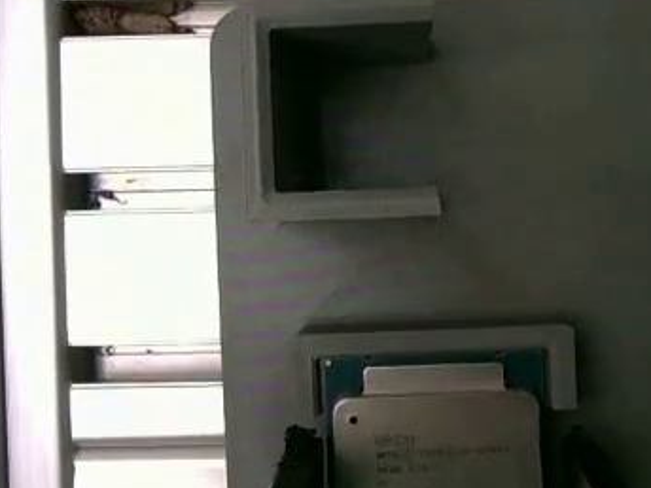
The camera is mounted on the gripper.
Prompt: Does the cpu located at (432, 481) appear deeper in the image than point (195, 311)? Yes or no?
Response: No

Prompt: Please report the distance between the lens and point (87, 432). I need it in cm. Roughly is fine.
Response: 18 cm

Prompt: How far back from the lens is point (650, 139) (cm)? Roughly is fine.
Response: 16 cm

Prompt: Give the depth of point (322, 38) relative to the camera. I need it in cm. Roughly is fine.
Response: 14 cm

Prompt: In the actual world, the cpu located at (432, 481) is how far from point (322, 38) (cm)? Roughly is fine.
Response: 9 cm

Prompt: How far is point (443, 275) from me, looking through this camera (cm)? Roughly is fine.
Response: 16 cm

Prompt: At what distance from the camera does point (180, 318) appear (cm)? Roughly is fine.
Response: 18 cm

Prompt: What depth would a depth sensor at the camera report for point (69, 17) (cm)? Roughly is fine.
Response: 18 cm

